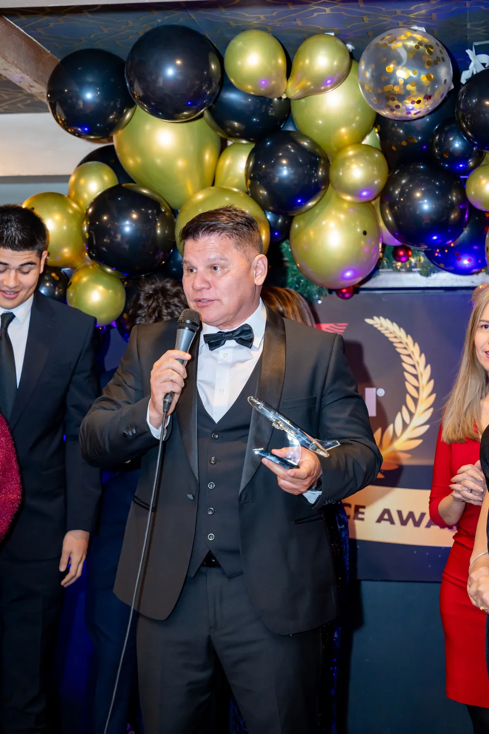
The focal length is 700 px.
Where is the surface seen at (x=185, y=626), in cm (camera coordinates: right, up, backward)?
(-15, -65, -175)

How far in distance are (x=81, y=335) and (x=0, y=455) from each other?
520mm

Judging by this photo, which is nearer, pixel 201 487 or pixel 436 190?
pixel 201 487

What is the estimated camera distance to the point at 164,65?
2.47 metres

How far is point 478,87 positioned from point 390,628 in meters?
2.35

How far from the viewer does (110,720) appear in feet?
8.86

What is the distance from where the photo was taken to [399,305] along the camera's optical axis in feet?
10.6

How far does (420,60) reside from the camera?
2.37m

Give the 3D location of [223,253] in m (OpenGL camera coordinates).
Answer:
(-0.05, 0.29, -1.81)

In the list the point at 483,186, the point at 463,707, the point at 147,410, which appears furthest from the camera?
the point at 463,707

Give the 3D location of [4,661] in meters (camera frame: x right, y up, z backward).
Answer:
(-0.82, -1.00, -2.37)

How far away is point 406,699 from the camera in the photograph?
3234mm

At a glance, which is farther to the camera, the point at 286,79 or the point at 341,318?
the point at 341,318

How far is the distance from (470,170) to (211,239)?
51.6 inches

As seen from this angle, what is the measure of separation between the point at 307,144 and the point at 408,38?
0.50 metres

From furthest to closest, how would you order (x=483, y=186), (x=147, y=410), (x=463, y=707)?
(x=463, y=707), (x=483, y=186), (x=147, y=410)

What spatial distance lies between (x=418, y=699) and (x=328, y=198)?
230 cm

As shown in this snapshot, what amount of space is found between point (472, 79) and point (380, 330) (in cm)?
116

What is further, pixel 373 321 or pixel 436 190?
pixel 373 321

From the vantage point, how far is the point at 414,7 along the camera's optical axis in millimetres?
2607

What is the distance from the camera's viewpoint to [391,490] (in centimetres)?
315

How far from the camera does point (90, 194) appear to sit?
2.96 meters

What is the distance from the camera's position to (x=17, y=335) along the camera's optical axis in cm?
242
